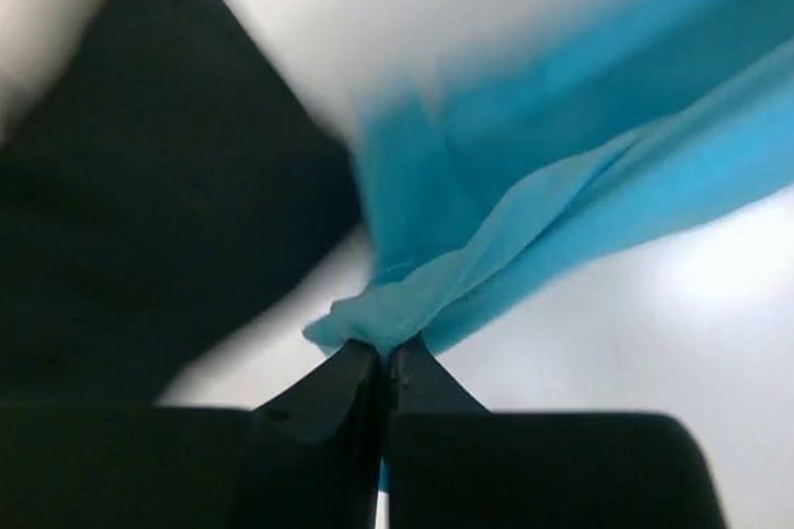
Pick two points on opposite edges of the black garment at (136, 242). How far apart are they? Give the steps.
Real size ≈ 15.3 cm
Endpoints: (30, 112), (217, 341)
Size in pixels = √((217 − 30)² + (341 − 112)²) = 296 px
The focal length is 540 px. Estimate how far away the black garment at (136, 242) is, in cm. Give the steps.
Distance = focal length × real size / size in pixels = 540 × 15.3 / 296 = 27.9 cm
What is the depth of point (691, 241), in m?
0.36
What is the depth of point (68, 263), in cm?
28.2
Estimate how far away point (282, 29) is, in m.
0.32
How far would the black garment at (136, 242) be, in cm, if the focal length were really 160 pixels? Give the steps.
Distance = focal length × real size / size in pixels = 160 × 15.3 / 296 = 8.3 cm
